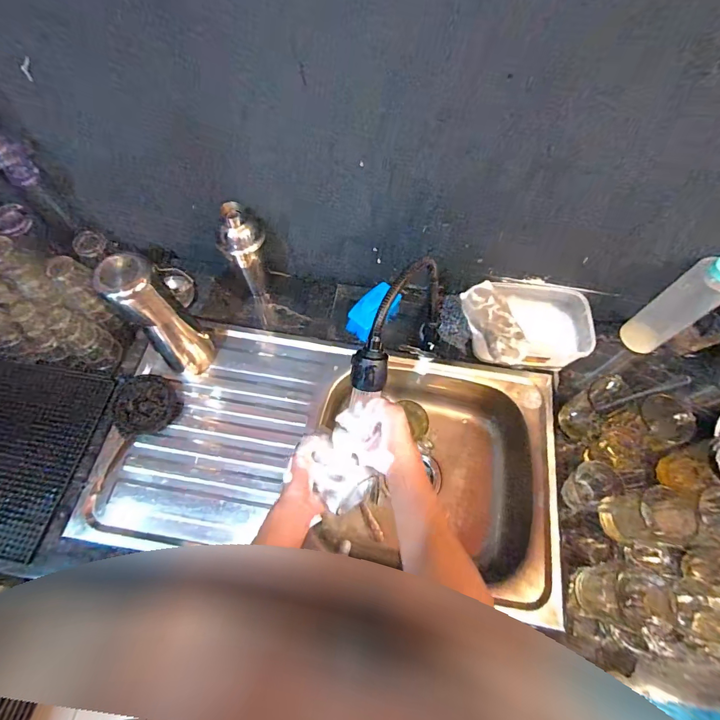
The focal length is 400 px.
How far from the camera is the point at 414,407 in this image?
2.448 feet

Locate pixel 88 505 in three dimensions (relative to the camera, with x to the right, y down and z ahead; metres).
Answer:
(-0.418, 0.225, 0.614)

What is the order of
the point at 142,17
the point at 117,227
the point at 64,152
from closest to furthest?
the point at 142,17 → the point at 64,152 → the point at 117,227

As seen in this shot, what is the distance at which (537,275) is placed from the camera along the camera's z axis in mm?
720

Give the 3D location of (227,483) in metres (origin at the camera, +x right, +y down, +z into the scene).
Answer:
(-0.220, 0.206, 0.663)

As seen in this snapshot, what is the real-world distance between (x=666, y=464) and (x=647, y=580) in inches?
7.39

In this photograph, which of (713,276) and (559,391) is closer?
(713,276)

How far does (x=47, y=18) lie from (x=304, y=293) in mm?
536

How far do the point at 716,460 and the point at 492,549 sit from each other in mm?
387

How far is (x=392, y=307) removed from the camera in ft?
2.585

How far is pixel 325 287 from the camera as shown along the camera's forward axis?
78.6 centimetres

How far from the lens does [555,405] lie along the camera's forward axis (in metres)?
0.718

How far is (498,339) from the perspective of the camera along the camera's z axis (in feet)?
2.078

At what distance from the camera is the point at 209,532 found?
0.639 metres

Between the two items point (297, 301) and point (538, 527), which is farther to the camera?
point (297, 301)

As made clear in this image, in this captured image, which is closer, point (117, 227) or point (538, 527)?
point (538, 527)

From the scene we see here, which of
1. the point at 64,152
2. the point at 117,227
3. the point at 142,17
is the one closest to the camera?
the point at 142,17

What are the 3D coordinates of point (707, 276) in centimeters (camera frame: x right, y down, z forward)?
(53.2, -12.8, 60.9)

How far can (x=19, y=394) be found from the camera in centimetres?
75.4

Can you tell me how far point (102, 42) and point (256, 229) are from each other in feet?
1.117

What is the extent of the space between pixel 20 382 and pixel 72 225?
0.308 metres

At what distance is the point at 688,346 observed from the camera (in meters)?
0.753

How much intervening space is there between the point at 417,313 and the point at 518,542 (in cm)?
44.1
